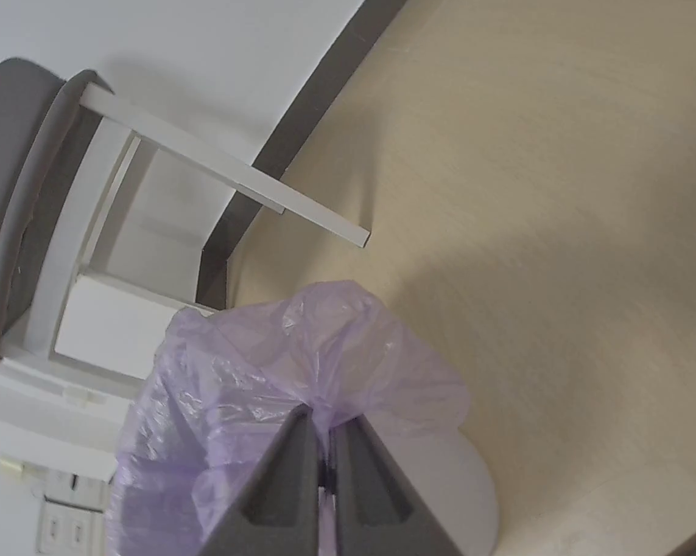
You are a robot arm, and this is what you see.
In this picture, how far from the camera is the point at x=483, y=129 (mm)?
359
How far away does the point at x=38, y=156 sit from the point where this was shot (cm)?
21.4
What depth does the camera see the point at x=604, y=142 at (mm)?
237
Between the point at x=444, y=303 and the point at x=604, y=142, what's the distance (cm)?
22.9
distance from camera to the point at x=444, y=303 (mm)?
337
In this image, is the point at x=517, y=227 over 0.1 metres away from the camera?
yes
